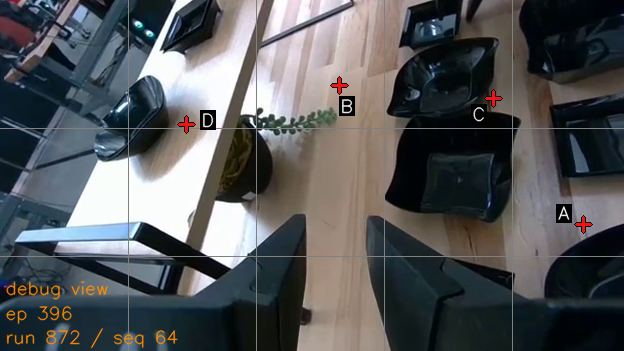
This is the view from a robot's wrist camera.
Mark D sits 0.279 m from the camera.
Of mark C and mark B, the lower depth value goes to mark C.
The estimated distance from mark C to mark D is 0.274 m.
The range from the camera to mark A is 0.219 m.
